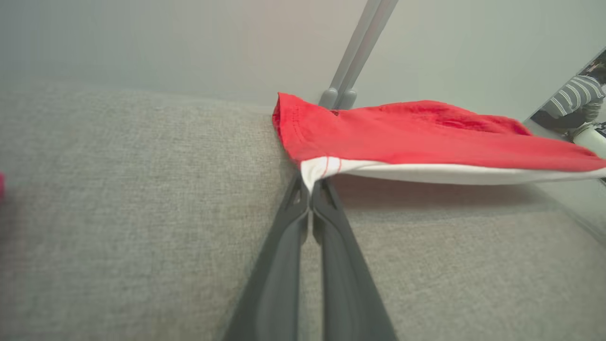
The range from the camera to the surface at 177,223 is 0.09 meters.
The photo places the surface at 499,233 at a depth of 0.15 meters.
Compared with the surface at 65,217, the surface at 456,254 is farther from the lens by 0.05 meters.
By my estimate, the surface at 525,244 is 0.15 meters from the camera.
Seen from the camera, the surface at 197,249 lies at a depth of 0.08 meters.
